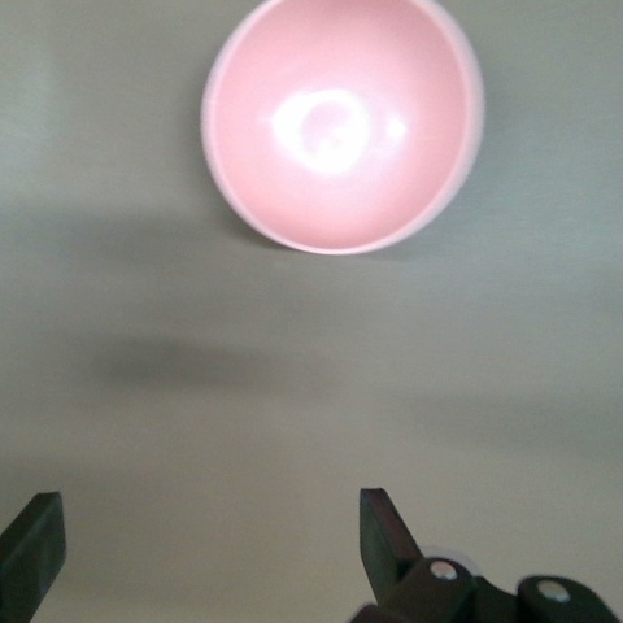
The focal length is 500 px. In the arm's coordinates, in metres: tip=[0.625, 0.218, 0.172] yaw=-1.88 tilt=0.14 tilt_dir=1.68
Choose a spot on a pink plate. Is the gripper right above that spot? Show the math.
Pink plate: pixel (343, 110)
Where the gripper would land: (261, 360)
Gap right in the image ≈ 0.049 m
Gap up in the image ≈ 0.151 m
Image right, in the arm's axes = (cos(yaw), sin(yaw)) = (cos(-1.88), sin(-1.88)) = (-0.304, -0.953)
Image up, in the arm's axes = (-sin(yaw), cos(yaw)) = (0.953, -0.304)
Move = gap right · image right + gap up · image up = 0.049 · (-0.304, -0.953) + 0.151 · (0.953, -0.304) = (0.129, -0.093) m
Goal = tip + move = (0.625, 0.218) + (0.129, -0.093) = (0.754, 0.125) m
Distance to move = √(0.129² + (-0.093)²) = 0.159 m
Lined up (within 0.02 m)? 0.159 ≥ 0.02, so no
